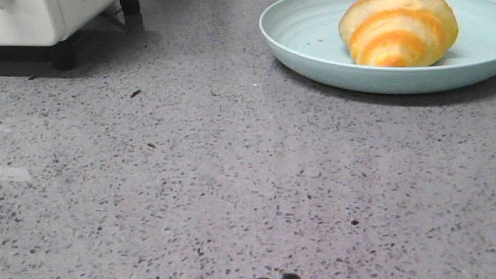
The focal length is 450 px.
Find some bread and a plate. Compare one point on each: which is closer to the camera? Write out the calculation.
Bread: pixel (402, 25), depth ≈ 30.1 cm
Plate: pixel (298, 25), depth ≈ 40.0 cm
Compare the depths: 30.1 < 40.0
Closer to the camera: bread
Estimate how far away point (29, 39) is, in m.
0.32
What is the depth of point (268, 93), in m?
0.32
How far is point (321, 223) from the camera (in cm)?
20.5
